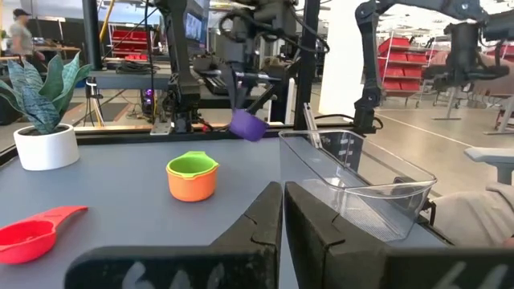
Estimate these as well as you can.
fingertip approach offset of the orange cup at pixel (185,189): 11 in
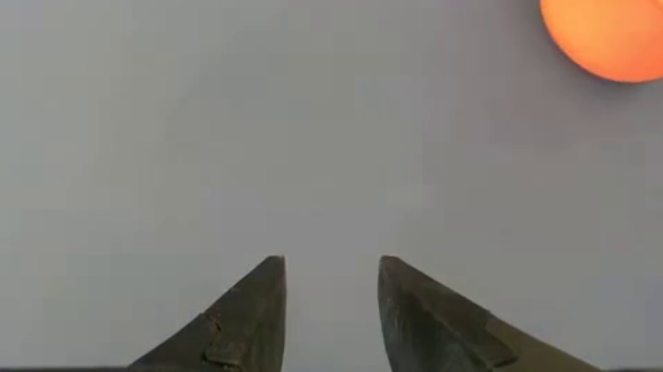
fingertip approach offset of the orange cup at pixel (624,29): 4 in
